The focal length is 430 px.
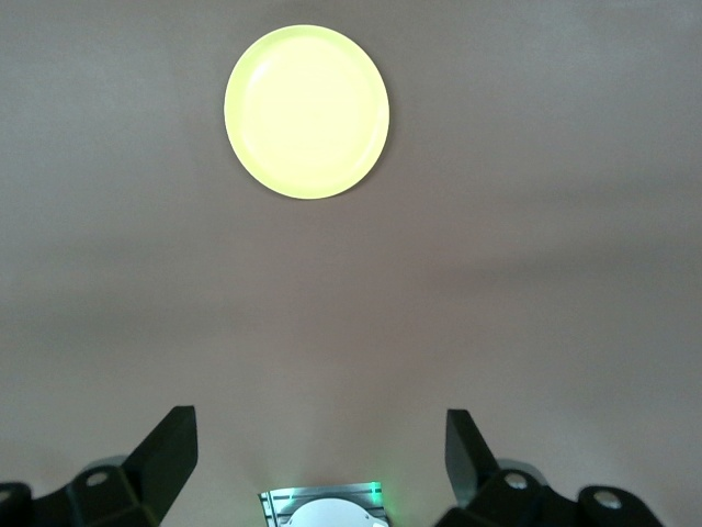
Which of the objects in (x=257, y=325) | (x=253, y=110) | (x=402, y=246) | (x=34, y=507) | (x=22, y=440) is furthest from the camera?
(x=22, y=440)

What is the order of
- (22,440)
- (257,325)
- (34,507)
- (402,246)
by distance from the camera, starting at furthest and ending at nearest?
(22,440), (257,325), (402,246), (34,507)

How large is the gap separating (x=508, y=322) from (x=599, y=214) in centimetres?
17.5

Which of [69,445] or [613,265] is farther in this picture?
[69,445]

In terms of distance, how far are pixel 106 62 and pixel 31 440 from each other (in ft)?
1.826

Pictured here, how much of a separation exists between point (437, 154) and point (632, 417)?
479 millimetres

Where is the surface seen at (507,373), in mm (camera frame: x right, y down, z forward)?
(214, 152, 590)

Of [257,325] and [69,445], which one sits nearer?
[257,325]

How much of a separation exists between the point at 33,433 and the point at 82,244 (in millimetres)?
320

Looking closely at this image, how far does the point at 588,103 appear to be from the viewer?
1.576ft

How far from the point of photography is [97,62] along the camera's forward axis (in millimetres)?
472

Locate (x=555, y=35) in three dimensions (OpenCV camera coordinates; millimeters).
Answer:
(220, -251, 459)

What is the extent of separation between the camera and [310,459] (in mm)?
640

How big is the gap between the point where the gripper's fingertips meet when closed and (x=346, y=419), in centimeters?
48.2

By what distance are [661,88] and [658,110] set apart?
23 millimetres

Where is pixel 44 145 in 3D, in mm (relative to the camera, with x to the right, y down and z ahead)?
(-368, -143, 500)

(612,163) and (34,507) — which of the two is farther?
(612,163)

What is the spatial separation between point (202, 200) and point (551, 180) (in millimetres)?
424

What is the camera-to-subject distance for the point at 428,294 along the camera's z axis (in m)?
0.555

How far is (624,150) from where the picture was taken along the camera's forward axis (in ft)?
1.627

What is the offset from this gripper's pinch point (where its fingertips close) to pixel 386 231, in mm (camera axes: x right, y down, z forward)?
(52, -102, 366)

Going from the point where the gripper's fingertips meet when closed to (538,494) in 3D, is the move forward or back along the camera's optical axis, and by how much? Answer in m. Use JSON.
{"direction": "back", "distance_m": 0.064}

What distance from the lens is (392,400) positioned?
60.6 cm

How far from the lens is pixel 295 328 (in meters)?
0.572

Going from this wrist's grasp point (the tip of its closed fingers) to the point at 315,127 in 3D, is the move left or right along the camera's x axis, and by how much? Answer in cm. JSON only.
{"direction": "left", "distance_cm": 3.4}

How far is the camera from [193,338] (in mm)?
578

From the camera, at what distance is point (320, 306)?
562 mm
